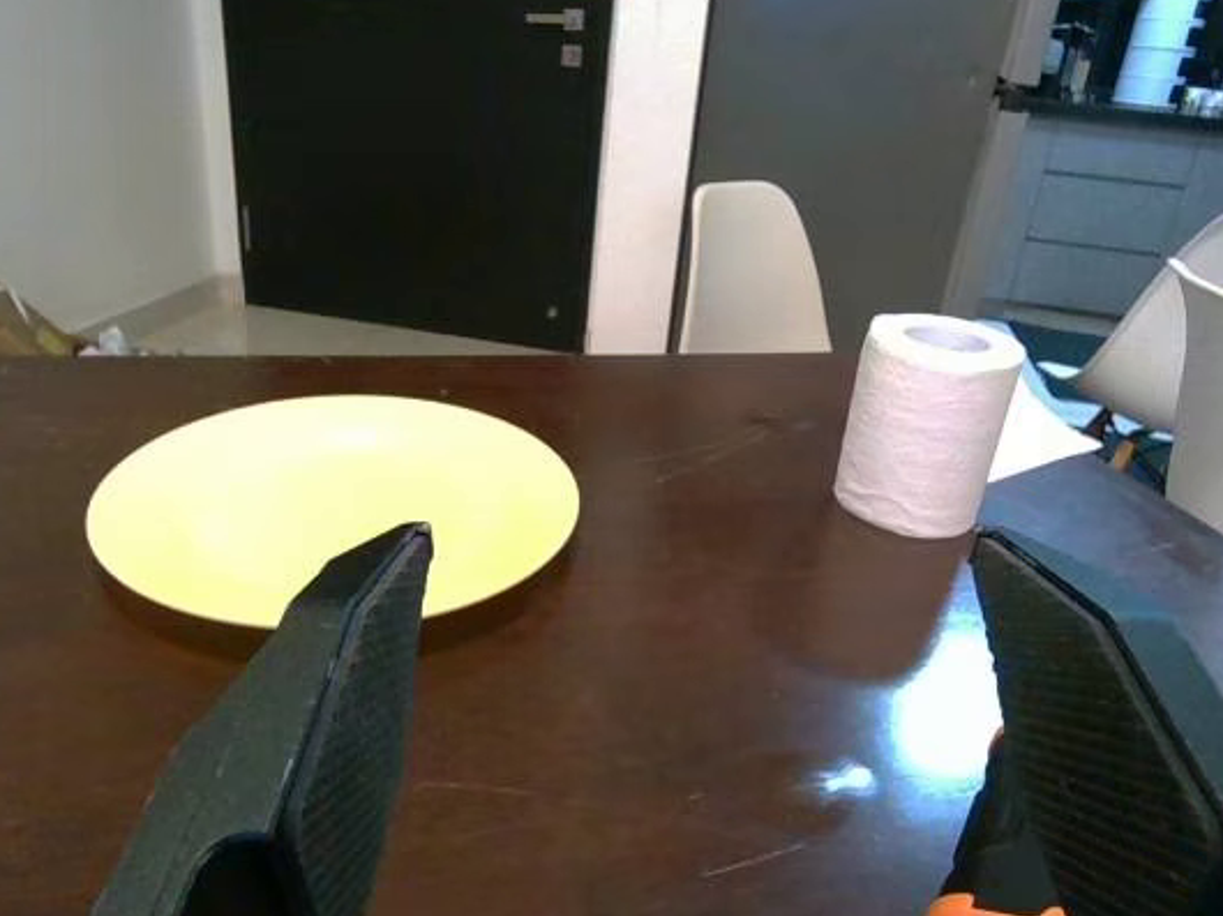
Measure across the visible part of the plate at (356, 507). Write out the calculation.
True size ≈ 21.1 cm
Endpoints: (86, 530), (576, 489)
Size in pixels = sqrt((576 - 86)^2 + (530 - 489)^2) = 492 px
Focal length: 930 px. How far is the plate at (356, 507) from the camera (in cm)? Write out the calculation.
Depth = focal length * true size / size in pixels = 930 * 21.1 / 492 = 39.9 cm
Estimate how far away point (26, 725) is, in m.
0.30
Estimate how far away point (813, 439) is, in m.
0.57
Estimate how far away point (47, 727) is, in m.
0.30
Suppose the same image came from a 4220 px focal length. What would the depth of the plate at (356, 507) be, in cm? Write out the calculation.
Depth = focal length * true size / size in pixels = 4220 * 21.1 / 492 = 181.0 cm
